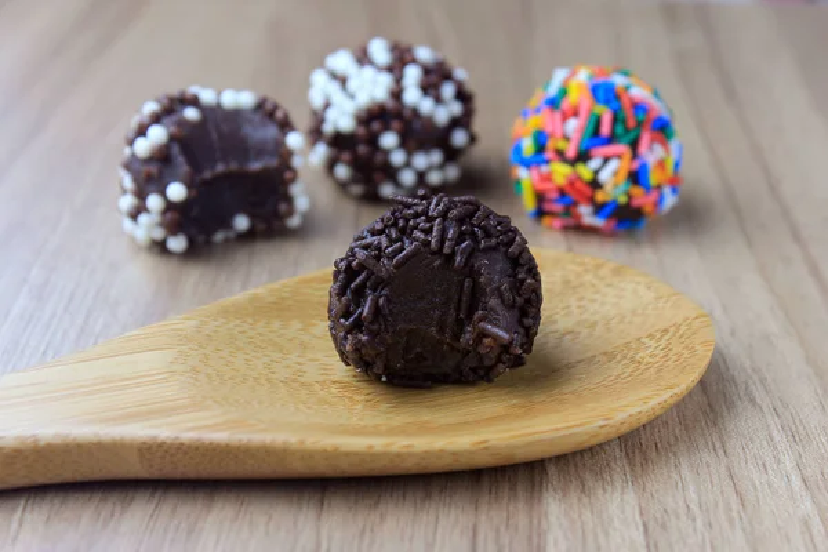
(1) How far away does the chocolate truffle @ x=436, y=296 sit from the point where this was shot?
Solution: 22.9 cm
(2) need width of the chocolate truffle @ x=436, y=296
Solution: 3.0 cm
(3) 4.2 cm: is the truffle with rainbow sprinkle @ x=596, y=151 wider than that? Reply YES or NO.
Solution: NO
